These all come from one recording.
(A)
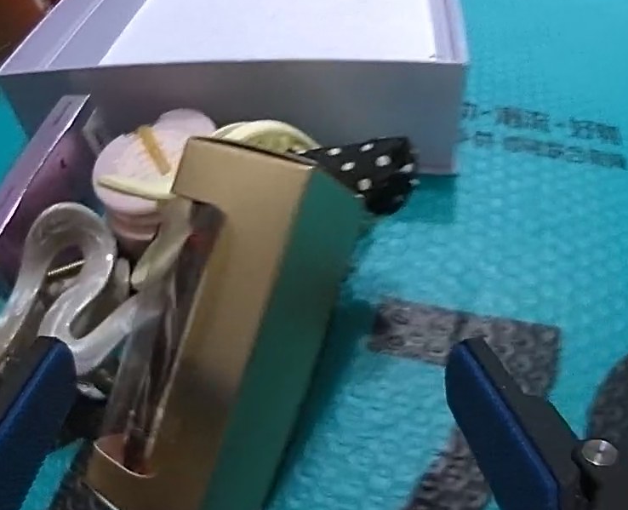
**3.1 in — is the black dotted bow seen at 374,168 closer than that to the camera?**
nope

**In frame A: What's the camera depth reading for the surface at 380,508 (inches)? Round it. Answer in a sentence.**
Along the camera's viewing axis, the surface at 380,508 is 6 in out.

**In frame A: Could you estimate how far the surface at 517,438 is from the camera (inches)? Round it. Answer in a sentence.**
Measured from the camera, the surface at 517,438 is 3 in away.

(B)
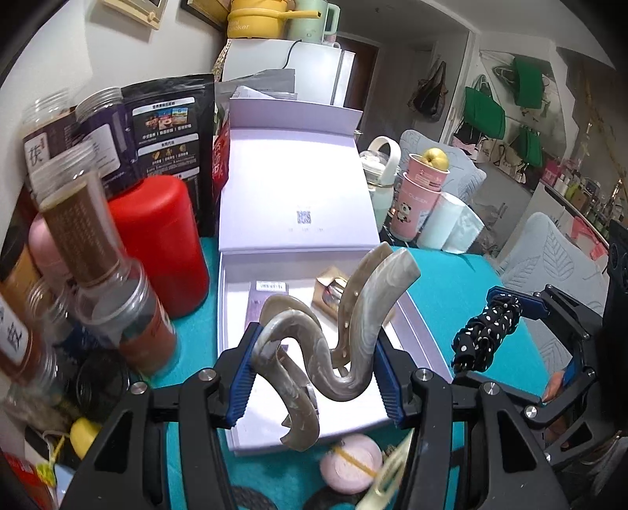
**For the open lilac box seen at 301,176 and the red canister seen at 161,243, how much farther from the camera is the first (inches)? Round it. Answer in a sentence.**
Measured from the camera, the open lilac box seen at 301,176 sits behind the red canister seen at 161,243 by 5 in.

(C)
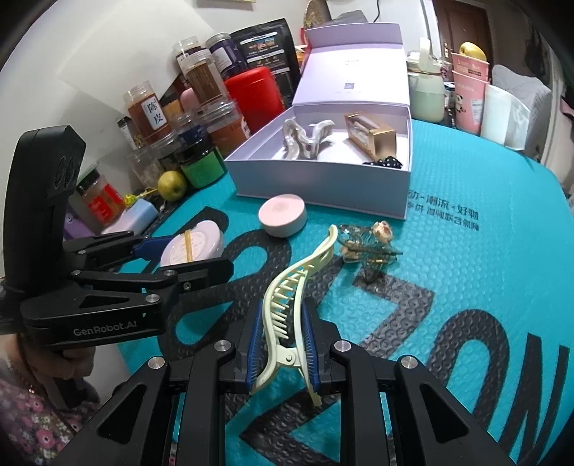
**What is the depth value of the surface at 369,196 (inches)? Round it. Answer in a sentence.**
From the look of it, the surface at 369,196 is 8 in from the camera.

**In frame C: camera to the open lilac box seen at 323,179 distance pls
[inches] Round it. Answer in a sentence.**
Seen from the camera, the open lilac box seen at 323,179 lies at a depth of 9 in.

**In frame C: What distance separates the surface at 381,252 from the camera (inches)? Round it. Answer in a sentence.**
From where the picture was taken, the surface at 381,252 is about 6 in away.

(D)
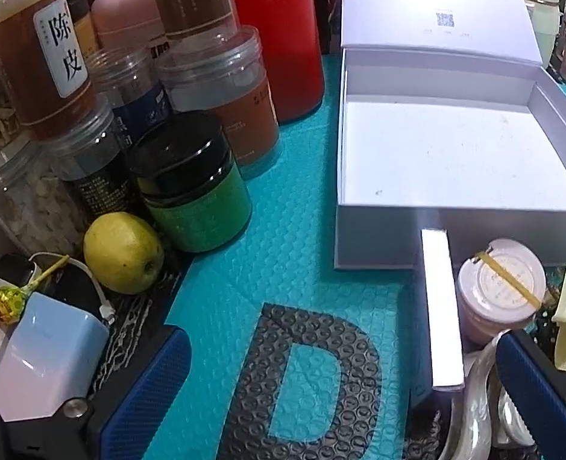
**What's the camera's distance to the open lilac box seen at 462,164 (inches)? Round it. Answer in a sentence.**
The range from the camera to the open lilac box seen at 462,164 is 11 in.

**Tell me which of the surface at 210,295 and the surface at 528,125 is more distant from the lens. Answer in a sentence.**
Depth comparison of the surface at 210,295 and the surface at 528,125: the farther is the surface at 528,125.

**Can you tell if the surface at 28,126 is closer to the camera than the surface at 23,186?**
yep

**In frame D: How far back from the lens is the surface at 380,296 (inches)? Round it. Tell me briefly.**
The depth of the surface at 380,296 is 9 in.

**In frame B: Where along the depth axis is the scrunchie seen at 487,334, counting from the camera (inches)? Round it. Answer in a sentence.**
In camera coordinates, the scrunchie seen at 487,334 has a depth of 4 in.

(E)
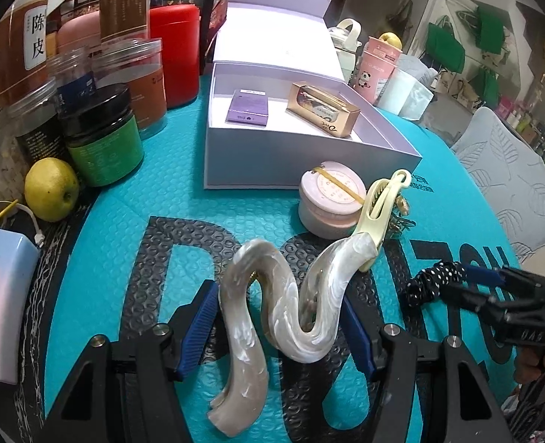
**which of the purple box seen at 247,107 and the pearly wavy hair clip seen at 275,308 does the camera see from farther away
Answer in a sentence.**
Given the purple box seen at 247,107 and the pearly wavy hair clip seen at 275,308, the farther one from the lens is the purple box.

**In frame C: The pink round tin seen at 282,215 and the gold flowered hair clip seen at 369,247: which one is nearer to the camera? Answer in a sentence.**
Comparing how far the pink round tin seen at 282,215 and the gold flowered hair clip seen at 369,247 are from the camera, the nearer is the gold flowered hair clip.

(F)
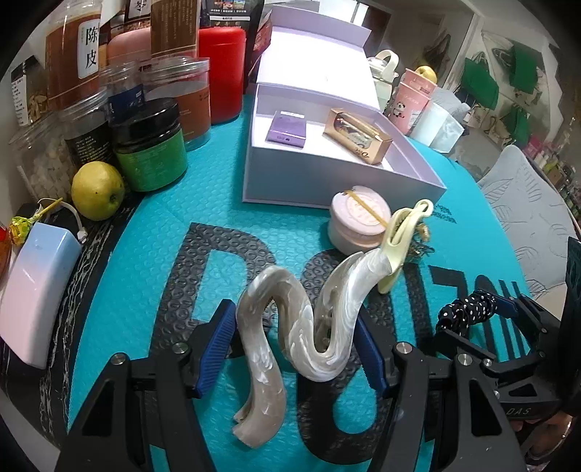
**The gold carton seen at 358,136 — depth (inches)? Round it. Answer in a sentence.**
The gold carton seen at 358,136 appears at a camera distance of 11 in.

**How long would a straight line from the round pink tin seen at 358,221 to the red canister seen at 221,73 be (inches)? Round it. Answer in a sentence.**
The actual distance between the round pink tin seen at 358,221 and the red canister seen at 221,73 is close to 10 in.

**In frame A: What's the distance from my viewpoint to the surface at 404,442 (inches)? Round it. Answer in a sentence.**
Looking through the camera, the surface at 404,442 is about 6 in away.

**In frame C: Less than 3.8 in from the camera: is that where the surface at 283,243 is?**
nope

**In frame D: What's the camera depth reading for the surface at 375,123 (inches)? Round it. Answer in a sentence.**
The range from the camera to the surface at 375,123 is 13 in.

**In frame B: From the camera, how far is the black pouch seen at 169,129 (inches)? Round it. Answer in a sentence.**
The distance from the camera to the black pouch seen at 169,129 comes out to 9 in.

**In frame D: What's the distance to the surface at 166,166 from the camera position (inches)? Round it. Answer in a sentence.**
The estimated depth of the surface at 166,166 from the camera is 8 in.

